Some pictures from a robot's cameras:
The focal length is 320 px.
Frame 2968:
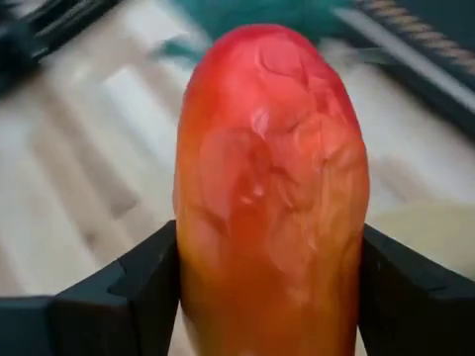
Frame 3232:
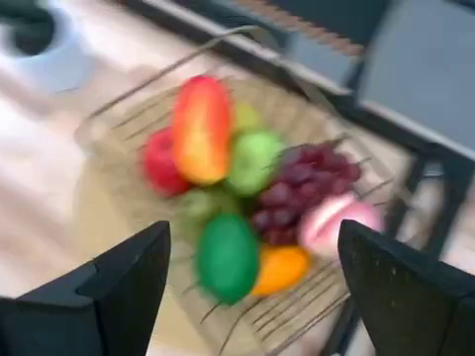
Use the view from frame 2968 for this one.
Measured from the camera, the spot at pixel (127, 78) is 44.5 cm away.
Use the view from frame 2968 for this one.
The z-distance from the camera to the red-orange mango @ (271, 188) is 7.6 cm.
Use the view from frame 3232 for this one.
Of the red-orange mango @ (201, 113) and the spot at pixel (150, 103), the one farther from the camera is the spot at pixel (150, 103).
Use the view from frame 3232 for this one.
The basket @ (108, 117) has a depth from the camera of 45.2 cm.
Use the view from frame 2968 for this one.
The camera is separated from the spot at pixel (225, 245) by 7.7 cm.
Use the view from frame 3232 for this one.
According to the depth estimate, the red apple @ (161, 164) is 35.2 cm from the camera.
